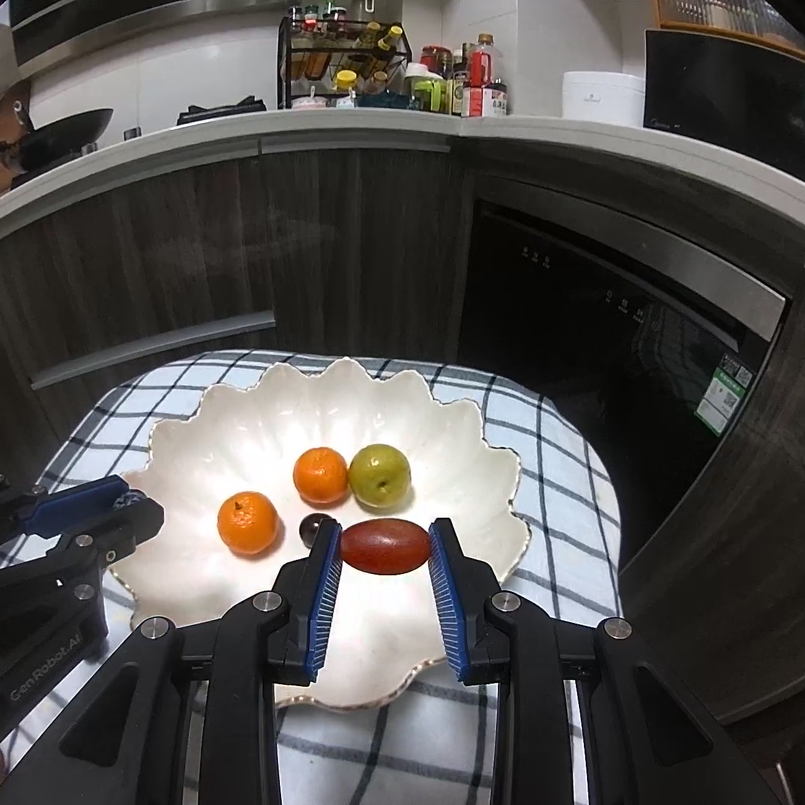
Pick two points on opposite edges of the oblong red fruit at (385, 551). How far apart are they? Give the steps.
True span ≈ 1.8 cm
Endpoints: (385, 517), (385, 575)
Apparent span = 575 − 517 = 58 px
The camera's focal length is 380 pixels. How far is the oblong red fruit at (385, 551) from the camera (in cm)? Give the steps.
Depth = focal length × true span ÷ apparent span = 380 × 1.8 ÷ 58 = 11.8 cm
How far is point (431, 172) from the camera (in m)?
0.61
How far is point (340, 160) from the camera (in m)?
0.55
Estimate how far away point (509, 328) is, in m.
0.67
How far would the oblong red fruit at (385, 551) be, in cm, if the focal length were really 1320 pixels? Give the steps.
Depth = focal length × true span ÷ apparent span = 1320 × 1.8 ÷ 58 = 41.0 cm
